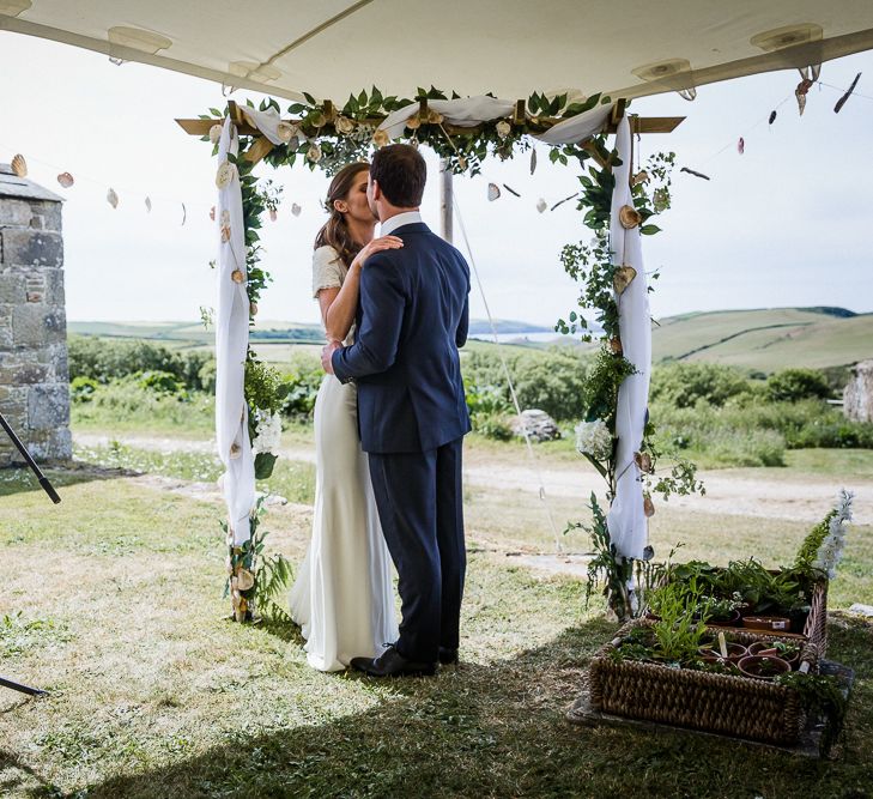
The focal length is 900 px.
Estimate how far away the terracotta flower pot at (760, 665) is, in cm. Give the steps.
Edges: (736, 665), (791, 668)
Physical size ≈ 16.5 cm
Apparent size = √((791 − 736)² + (668 − 665)²) = 55 px
Distance from the camera = focal length × physical size / apparent size = 900 × 16.5 / 55 = 270.0 cm
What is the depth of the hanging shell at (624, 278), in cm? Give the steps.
Edges: (618, 266), (618, 295)
Physical size ≈ 11.9 cm
Apparent size = 295 − 266 = 29 px
Distance from the camera = focal length × physical size / apparent size = 900 × 11.9 / 29 = 369.3 cm
